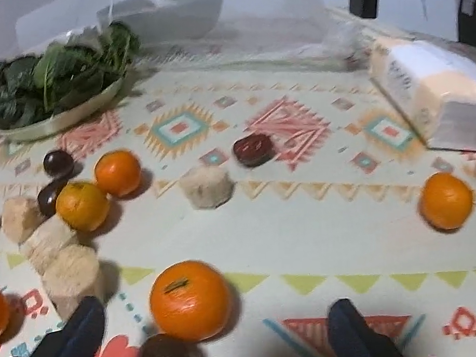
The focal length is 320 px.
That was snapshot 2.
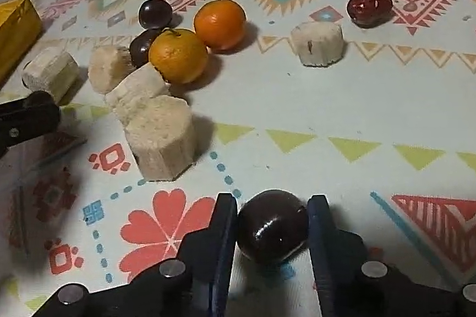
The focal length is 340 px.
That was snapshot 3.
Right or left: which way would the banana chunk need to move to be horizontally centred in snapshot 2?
Right.
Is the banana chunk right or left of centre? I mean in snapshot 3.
Right.
